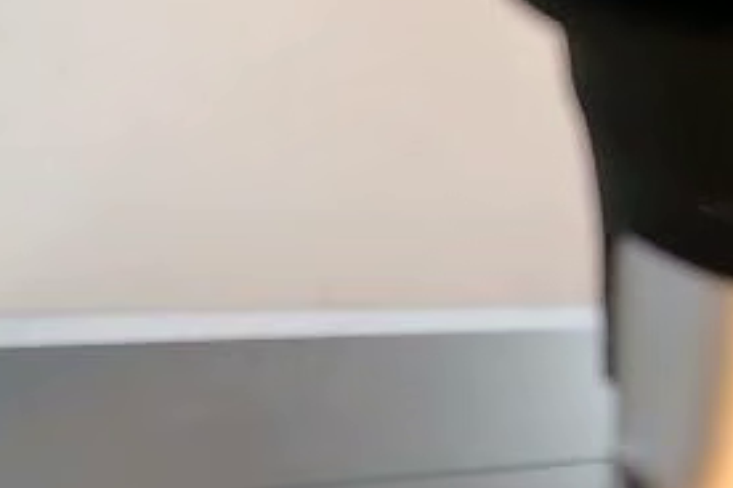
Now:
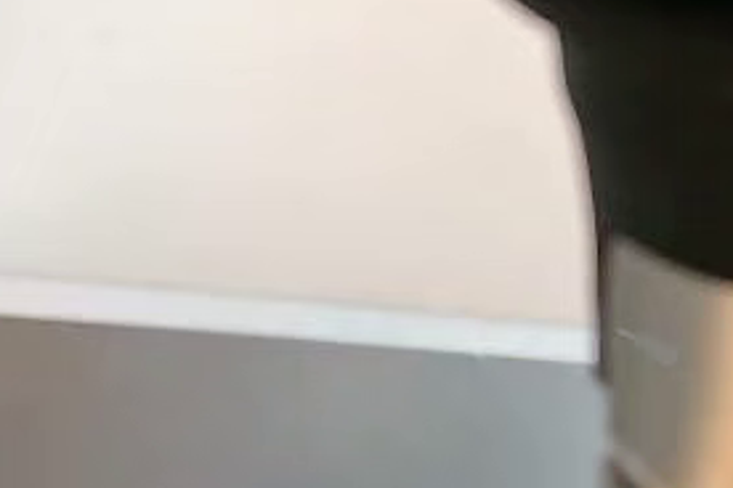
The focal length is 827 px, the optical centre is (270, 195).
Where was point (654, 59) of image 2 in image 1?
on the gripper
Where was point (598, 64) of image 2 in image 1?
on the gripper
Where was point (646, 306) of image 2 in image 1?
on the gripper
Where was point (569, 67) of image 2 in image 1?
on the gripper
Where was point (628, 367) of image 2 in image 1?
on the gripper
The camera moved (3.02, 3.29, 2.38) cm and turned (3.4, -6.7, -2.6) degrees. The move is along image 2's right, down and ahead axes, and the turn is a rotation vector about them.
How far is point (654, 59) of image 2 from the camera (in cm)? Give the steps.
Match in image 1: it moves with the camera, so can't triangulate
Depth ≈ 6.4 cm
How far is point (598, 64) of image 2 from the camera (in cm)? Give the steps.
Match in image 1: it moves with the camera, so can't triangulate
Depth ≈ 6.8 cm
